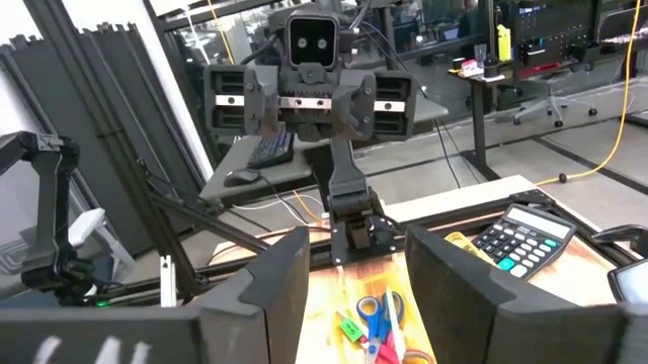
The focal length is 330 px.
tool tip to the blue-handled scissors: 44.6 centimetres
